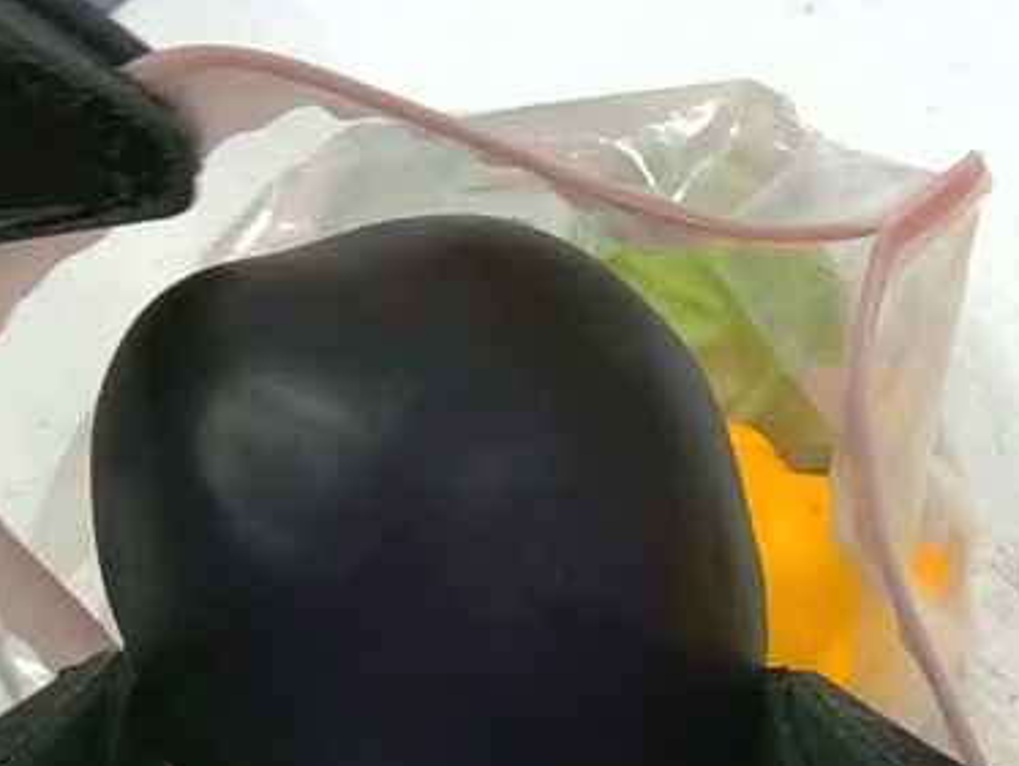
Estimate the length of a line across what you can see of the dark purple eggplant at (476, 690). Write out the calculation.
Actual size ≈ 6.8 cm
Endpoints: (172, 765), (762, 620)
Size in the image = √((762 − 172)² + (765 − 620)²) = 608 px
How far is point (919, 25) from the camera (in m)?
0.413
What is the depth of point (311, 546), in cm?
11.2
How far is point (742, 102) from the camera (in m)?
0.420
